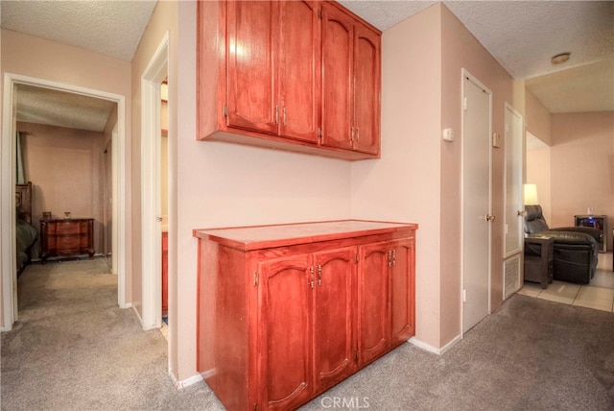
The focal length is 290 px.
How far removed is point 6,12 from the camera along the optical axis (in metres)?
2.12

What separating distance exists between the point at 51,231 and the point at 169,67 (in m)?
4.99

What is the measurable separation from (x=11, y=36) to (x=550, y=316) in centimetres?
521

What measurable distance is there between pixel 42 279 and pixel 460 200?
5092 mm

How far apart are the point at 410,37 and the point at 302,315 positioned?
6.75 ft

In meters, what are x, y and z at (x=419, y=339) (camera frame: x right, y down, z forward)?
(0.82, 0.97, 2.10)

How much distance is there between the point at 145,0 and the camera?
2.00 meters

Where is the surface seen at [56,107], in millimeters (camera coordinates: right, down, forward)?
(-3616, -1418, 4152)

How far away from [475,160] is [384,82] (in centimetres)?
100

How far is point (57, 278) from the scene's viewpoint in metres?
3.96

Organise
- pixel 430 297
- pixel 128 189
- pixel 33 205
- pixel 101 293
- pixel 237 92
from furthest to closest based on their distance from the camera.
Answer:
pixel 33 205
pixel 101 293
pixel 128 189
pixel 430 297
pixel 237 92

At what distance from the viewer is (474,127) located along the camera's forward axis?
2.38 metres

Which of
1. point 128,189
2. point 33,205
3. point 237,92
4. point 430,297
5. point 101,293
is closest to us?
point 237,92

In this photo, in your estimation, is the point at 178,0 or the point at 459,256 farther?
the point at 459,256

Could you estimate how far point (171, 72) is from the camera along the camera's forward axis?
5.50 feet

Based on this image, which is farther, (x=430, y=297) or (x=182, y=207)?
(x=430, y=297)

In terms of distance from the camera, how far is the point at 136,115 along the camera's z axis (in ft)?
8.39

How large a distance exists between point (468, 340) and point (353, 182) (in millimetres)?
1516

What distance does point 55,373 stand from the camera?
1.77 meters

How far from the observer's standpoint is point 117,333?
2305 millimetres

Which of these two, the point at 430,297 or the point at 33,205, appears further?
the point at 33,205

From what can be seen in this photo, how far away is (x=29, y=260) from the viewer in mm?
4766

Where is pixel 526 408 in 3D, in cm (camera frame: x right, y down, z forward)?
(111, 103, 146)
